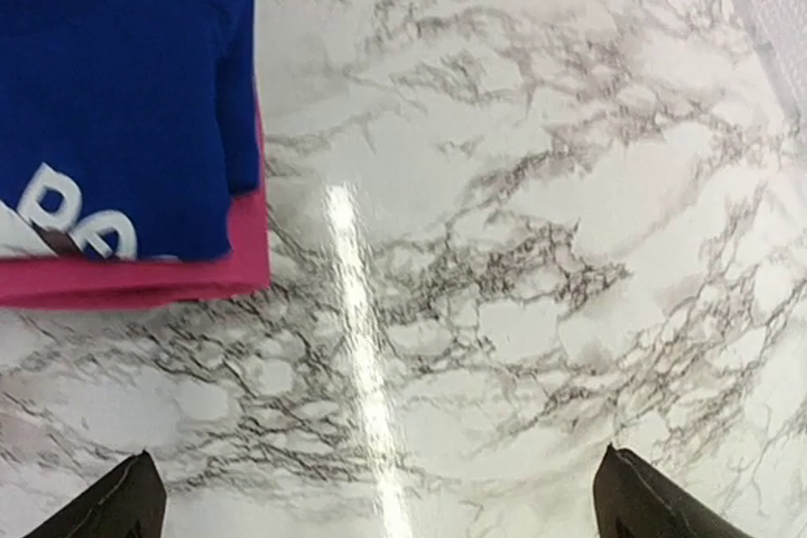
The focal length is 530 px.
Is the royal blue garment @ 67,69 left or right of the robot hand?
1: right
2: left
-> 2: left
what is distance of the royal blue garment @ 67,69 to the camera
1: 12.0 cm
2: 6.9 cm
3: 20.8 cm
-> 3: 20.8 cm
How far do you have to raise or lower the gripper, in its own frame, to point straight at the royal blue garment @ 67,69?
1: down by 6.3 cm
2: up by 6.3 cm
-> 2: up by 6.3 cm
